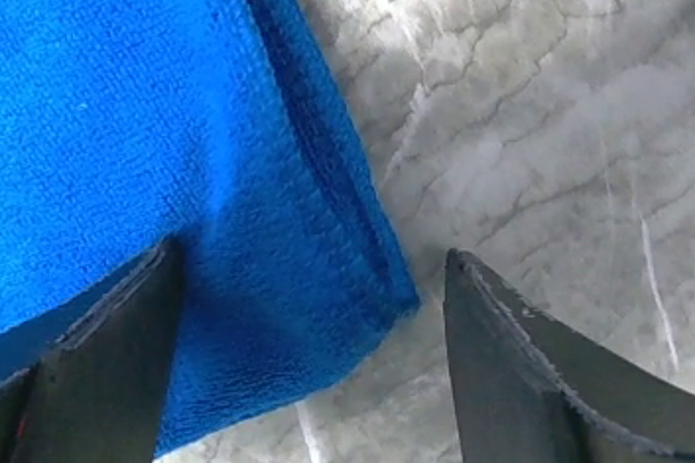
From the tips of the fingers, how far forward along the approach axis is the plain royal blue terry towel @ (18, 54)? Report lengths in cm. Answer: Roughly 2 cm
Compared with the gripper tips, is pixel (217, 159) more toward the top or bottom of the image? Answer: Top
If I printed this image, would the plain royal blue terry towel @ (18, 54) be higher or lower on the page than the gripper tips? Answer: Higher
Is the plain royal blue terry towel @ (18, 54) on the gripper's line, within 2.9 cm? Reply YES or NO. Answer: NO
